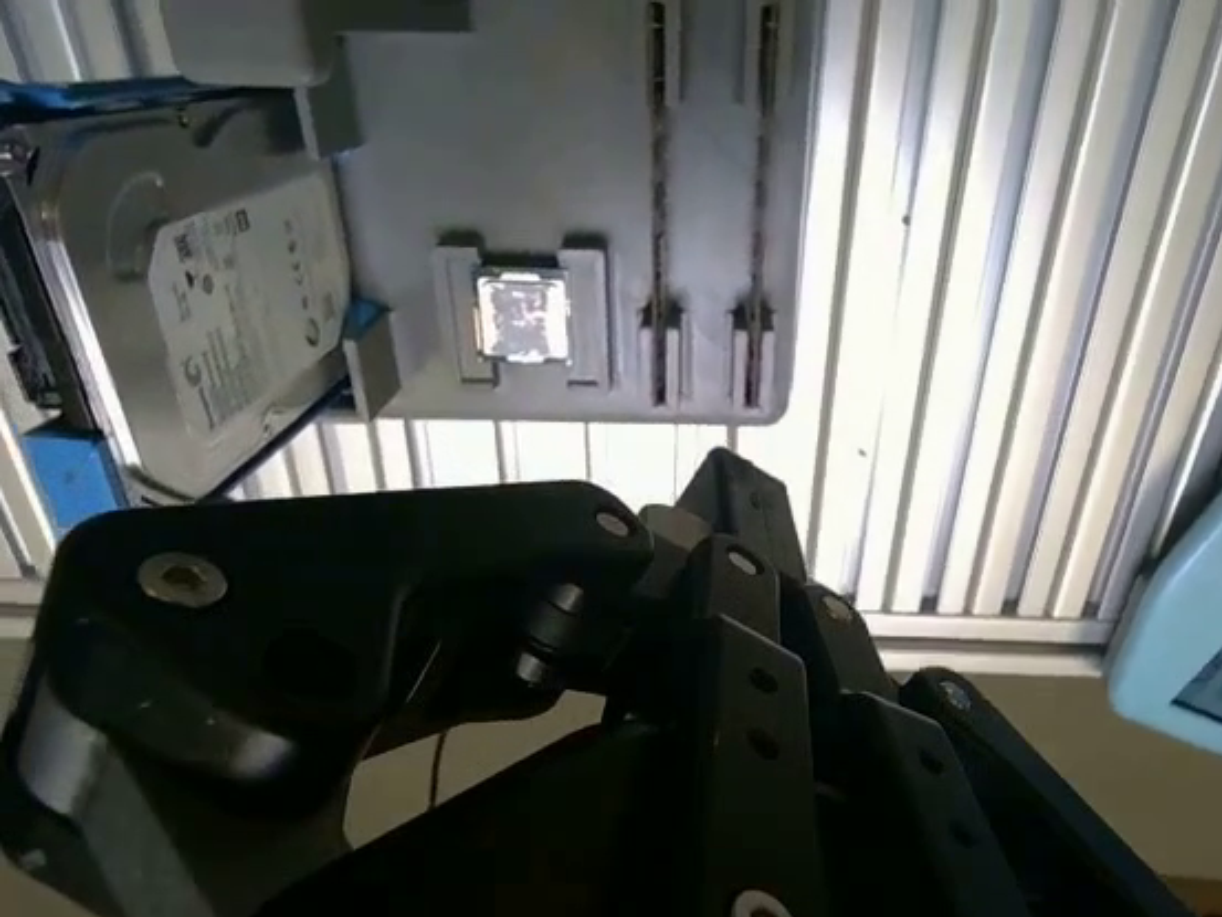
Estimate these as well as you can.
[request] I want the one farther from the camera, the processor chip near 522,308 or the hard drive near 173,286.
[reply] The processor chip, it's more distant.
